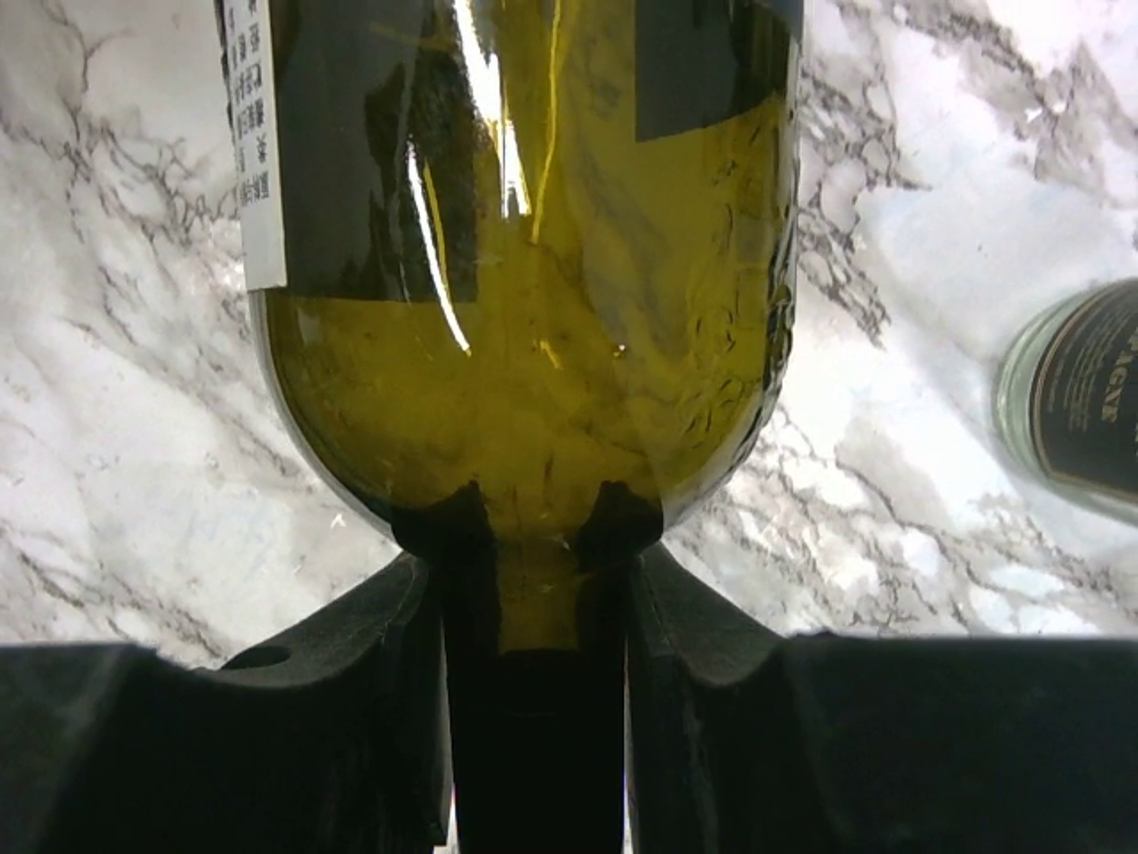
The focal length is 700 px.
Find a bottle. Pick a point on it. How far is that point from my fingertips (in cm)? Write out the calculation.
Where the fingertips would meet: pixel (547, 523), depth ≈ 14.9 cm
Bottle: pixel (1064, 386), depth ≈ 21.5 cm
Ahead = object depth - fingertip depth = 21.5 - 14.9 = 6.6 cm
Right of the fingertips ≈ 15.9 cm
Down from the fingertips ≈ -3.4 cm
Total distance = sqrt(ahead^2 + right^2 + down^2) = sqrt(6.6^2 + 15.9^2 + (-3.4)^2) = 17.5 cm
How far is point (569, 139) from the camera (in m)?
0.064
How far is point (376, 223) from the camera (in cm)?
6.8
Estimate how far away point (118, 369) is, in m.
0.256
